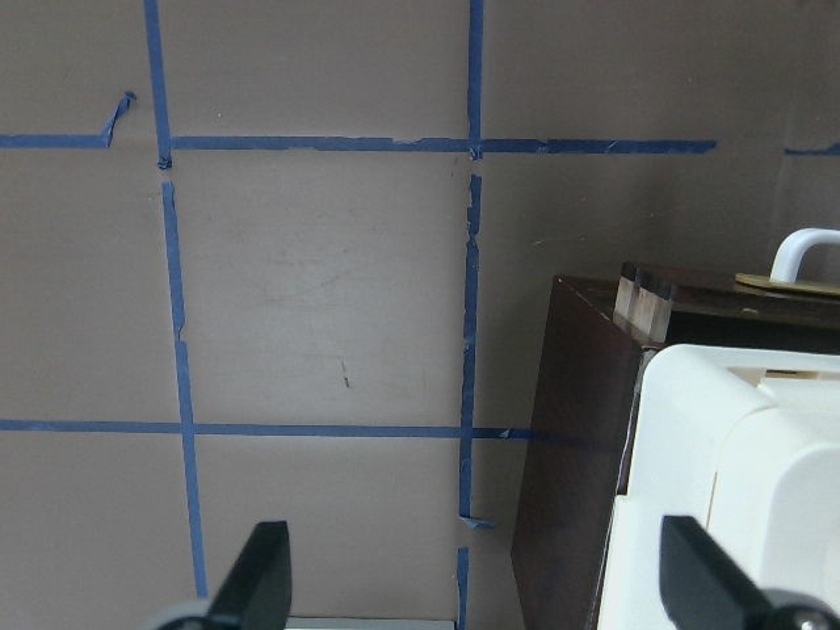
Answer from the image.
Right now, the white handle is 309mm from the gripper tips.
